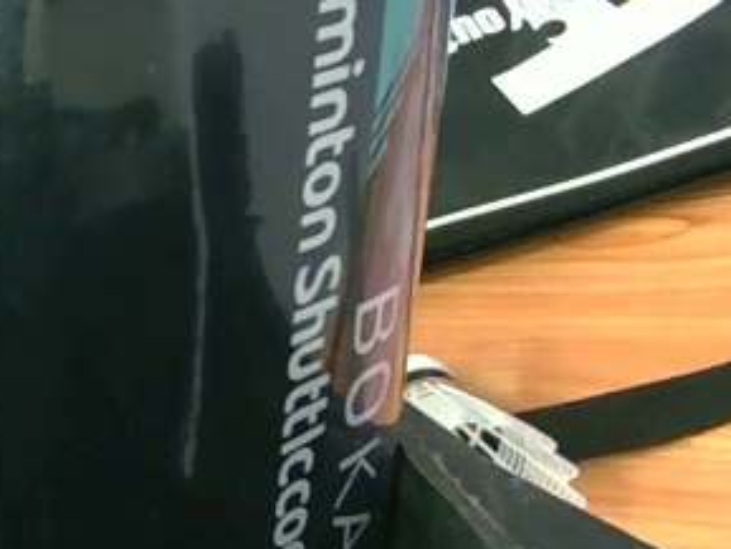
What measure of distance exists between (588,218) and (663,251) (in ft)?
0.09

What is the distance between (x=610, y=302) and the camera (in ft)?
1.34

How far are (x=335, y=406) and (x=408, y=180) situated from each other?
0.067ft

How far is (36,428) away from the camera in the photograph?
0.265ft

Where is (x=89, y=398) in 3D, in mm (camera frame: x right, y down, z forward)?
(-21, 10, 81)

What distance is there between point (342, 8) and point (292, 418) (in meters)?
0.03

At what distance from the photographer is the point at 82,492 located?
0.08 m

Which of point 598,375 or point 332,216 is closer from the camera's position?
point 332,216

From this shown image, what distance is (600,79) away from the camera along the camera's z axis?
17.59 inches

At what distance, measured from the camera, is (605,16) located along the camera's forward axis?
0.47m

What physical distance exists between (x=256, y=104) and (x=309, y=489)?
1.40 inches

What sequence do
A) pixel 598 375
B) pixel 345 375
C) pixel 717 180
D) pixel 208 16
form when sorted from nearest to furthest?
pixel 208 16 < pixel 345 375 < pixel 598 375 < pixel 717 180

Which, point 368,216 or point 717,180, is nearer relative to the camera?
point 368,216

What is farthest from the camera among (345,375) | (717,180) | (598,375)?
(717,180)

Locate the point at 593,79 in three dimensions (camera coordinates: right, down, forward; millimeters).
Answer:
(82, -74, 448)

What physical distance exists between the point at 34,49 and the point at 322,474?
0.05m

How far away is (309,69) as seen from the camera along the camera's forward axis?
8.2 cm

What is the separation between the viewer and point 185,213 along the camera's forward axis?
0.08 m

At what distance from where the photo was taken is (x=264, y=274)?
86 millimetres

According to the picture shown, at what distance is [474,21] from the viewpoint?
486mm

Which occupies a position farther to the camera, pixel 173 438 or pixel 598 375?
pixel 598 375

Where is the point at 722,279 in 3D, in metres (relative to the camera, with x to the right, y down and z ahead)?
(0.114, 0.002, 0.403)

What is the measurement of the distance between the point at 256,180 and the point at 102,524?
30mm
